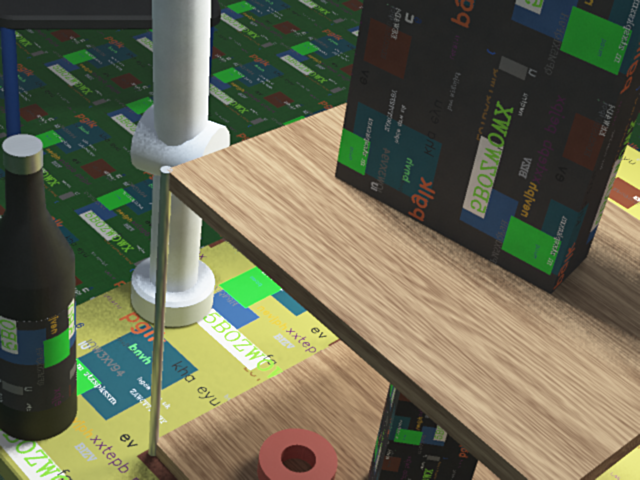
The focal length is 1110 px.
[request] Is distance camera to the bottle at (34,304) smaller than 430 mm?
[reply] No
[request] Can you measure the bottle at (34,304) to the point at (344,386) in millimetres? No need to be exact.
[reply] Roughly 330 mm
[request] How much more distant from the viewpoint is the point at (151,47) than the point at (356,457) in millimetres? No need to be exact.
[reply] Roughly 1923 mm
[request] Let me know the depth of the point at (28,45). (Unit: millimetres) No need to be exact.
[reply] Roughly 2875 mm
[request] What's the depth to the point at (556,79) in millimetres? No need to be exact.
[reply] Roughly 684 mm
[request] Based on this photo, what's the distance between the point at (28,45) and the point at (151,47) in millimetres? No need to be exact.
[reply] Roughly 317 mm
